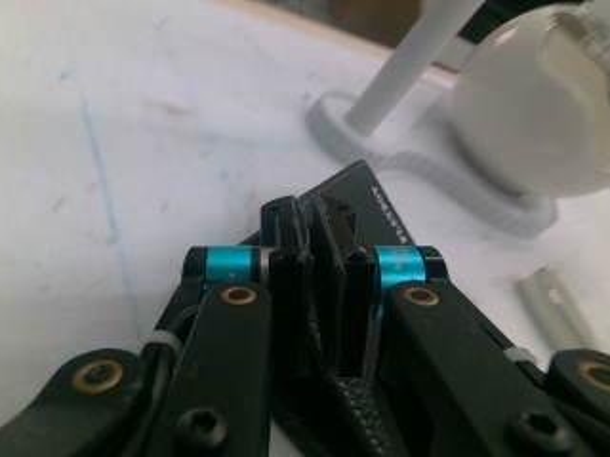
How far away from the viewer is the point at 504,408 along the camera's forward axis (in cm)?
5.2

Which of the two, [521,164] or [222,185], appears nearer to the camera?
[222,185]

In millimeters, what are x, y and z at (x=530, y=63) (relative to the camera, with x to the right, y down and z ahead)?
(135, -99, 261)

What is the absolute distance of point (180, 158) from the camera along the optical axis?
17.2 centimetres

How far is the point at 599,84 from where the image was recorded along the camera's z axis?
340mm

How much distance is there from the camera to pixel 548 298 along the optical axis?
24.8cm

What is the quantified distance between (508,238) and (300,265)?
259 mm

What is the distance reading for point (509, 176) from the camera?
298mm

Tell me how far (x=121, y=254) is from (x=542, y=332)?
234 mm

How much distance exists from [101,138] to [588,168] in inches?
11.05

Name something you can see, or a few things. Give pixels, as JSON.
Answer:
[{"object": "black card wallet", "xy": [359, 202]}]

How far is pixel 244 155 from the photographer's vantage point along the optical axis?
19.8 centimetres

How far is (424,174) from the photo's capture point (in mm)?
287

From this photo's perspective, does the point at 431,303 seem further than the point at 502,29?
No

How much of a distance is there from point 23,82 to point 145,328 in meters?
0.11

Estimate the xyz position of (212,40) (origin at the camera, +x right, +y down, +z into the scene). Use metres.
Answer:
(-0.057, -0.116, 0.250)

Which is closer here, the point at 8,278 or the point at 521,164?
the point at 8,278

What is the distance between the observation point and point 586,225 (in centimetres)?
42.3
